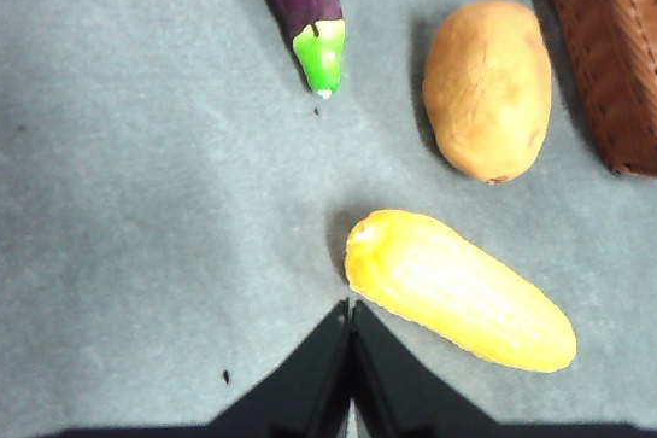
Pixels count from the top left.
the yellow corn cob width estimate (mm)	40
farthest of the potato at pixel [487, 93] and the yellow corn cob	potato
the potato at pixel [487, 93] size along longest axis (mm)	89
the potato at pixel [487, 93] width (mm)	63
